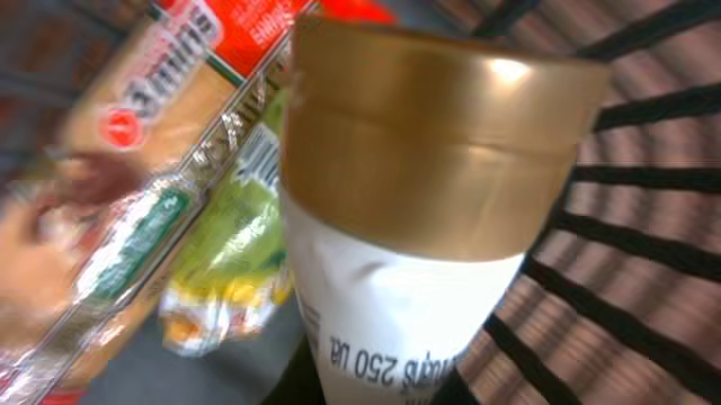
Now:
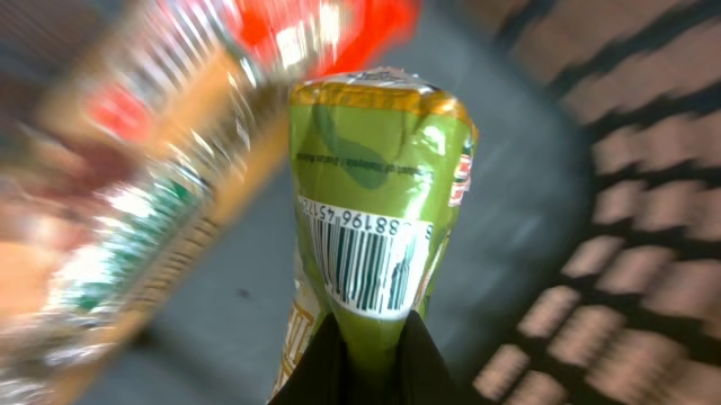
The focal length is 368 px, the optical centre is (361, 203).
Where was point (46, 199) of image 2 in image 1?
[70, 209]
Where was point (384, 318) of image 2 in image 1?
moved
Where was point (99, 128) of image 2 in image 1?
[110, 147]
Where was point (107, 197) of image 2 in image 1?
[120, 206]
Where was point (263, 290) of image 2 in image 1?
hidden
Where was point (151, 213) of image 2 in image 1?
[158, 218]
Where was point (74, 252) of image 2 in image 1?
[95, 253]
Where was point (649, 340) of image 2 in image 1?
[584, 329]
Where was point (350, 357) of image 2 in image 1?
on the gripper
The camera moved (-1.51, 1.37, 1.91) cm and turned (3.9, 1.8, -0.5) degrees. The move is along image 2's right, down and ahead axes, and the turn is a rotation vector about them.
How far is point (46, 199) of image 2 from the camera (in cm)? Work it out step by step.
Same point in image 1: (70, 209)
Lens distortion: small
With the camera's turn undone = (70, 209) rotated by (-3.9, -1.8, 0.5) degrees = (50, 232)
Shift in y = 232 − 199 = 33 px
Pixels from centre = 232 − 203 = 29 px
Depth = (focal length × move down − pixels from centre × move ahead) ÷ shift = (368 × 1.37 − 29 × 1.91) ÷ 33 = (504.16 − 55.39) ÷ 33 = 448.77 ÷ 33 = 13.6 cm
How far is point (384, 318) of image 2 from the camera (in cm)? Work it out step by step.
Same point in image 1: it moved, so can't triangulate
Estimated depth ≈ 7.0 cm
